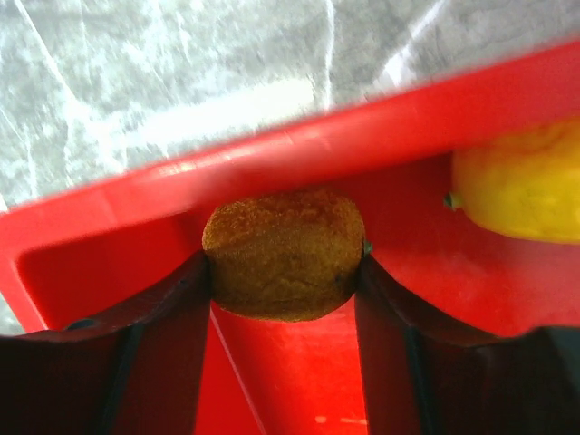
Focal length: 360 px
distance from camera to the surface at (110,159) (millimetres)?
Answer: 182
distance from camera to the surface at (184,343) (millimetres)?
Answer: 103
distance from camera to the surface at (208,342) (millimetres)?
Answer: 189
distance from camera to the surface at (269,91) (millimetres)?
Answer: 152
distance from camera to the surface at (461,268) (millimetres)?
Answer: 156
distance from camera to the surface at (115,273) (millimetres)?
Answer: 143
